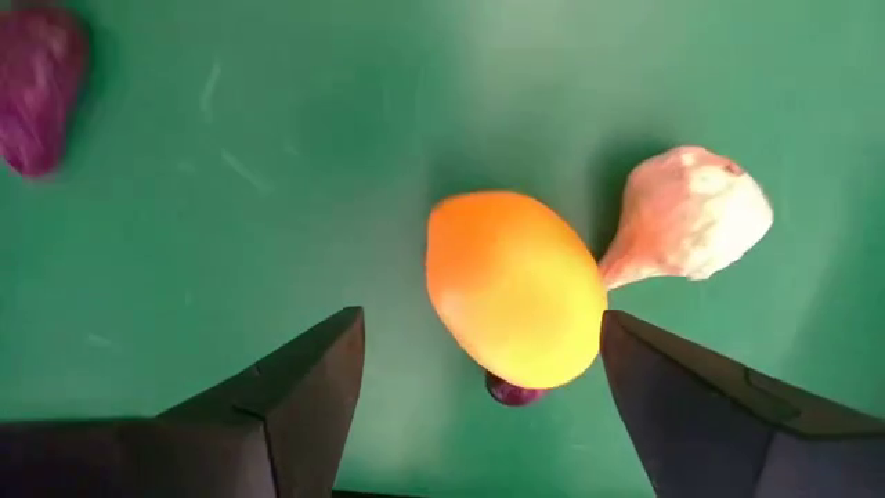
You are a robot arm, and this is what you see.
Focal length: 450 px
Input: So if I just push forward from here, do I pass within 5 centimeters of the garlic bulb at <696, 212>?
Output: no
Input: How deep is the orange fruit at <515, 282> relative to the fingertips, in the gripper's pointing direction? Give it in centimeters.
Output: 1.3 centimeters
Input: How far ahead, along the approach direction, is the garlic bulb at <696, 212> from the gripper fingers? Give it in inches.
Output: 1.4 inches
